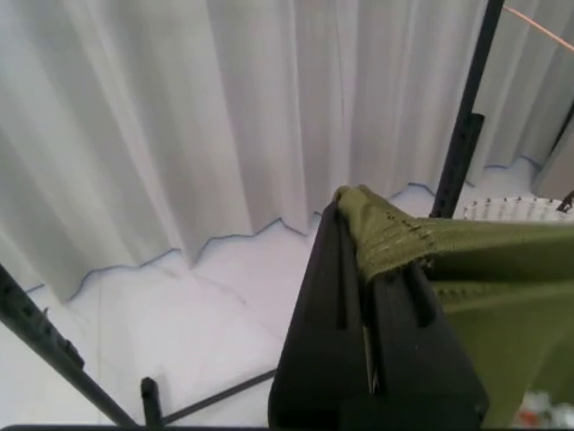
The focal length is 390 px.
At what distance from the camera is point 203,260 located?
1.41m

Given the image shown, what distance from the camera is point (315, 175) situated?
135.2cm

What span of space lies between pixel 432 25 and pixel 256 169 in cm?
71.4

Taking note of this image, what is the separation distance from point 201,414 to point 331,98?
0.97 metres

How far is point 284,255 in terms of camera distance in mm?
1402

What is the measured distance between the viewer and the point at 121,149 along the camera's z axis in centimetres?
113.3

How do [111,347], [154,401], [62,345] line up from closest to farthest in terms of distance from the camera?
[62,345] < [154,401] < [111,347]

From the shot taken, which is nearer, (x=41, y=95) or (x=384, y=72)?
(x=41, y=95)

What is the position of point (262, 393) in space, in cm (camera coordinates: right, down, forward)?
(-6.1, 47.4, 103.6)

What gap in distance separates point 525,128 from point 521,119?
0.12m

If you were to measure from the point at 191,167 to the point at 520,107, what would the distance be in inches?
50.70

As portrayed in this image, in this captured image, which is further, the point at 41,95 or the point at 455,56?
the point at 455,56

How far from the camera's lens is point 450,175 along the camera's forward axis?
0.71 m

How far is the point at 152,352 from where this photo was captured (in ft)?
3.82

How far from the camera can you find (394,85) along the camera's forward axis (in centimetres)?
123.5

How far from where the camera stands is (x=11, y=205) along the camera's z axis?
1075 mm

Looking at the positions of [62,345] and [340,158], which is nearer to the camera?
[62,345]

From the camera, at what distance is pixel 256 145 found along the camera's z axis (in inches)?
49.43

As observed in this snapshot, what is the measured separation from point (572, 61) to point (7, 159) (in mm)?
1884

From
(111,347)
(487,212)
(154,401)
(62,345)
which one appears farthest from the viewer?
(111,347)

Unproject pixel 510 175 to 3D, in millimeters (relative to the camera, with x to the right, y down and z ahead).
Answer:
(1020, -183, 1674)

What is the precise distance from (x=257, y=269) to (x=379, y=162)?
1.977ft

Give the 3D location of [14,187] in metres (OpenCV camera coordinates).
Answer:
(-0.708, -0.074, 1.072)
